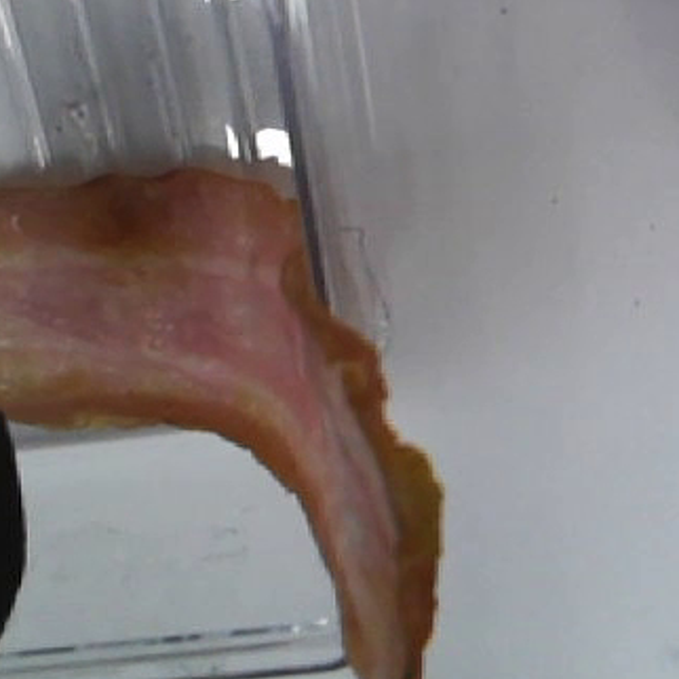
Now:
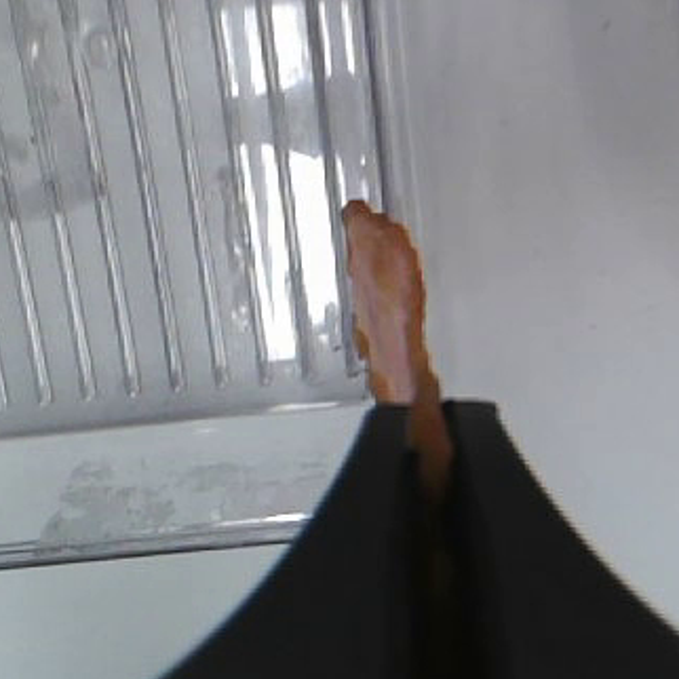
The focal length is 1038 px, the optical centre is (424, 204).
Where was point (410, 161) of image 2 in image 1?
[358, 75]
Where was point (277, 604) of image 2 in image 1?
on the gripper
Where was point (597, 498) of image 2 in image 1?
[635, 530]
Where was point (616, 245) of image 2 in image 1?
[670, 192]
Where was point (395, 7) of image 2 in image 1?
out of view
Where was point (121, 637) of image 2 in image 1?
out of view
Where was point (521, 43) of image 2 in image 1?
out of view
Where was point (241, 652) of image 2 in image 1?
on the gripper
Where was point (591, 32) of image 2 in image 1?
out of view
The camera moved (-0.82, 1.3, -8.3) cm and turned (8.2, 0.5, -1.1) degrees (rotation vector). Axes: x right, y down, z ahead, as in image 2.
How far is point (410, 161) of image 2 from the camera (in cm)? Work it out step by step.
In image 1: (358, 75)
Lens distortion: small
Without the rotation = (358, 75) rotated by (-8.2, -0.5, 1.1) degrees = (350, 223)
Parallax in y = 223 − 161 = 62 px
Pixels from centre = 223 − 204 = 19 px
Depth = (focal length × move down − pixels from centre × move ahead) / parallax = (1038 × 1.3 − 19 × (-8.3)) / 62 = (1349.4 − (-157.7)) / 62 = 1507.1 / 62 = 24.3 cm
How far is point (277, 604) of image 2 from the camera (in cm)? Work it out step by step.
In image 1: it moves with the camera, so can't triangulate
Depth by eye ≈ 7.8 cm
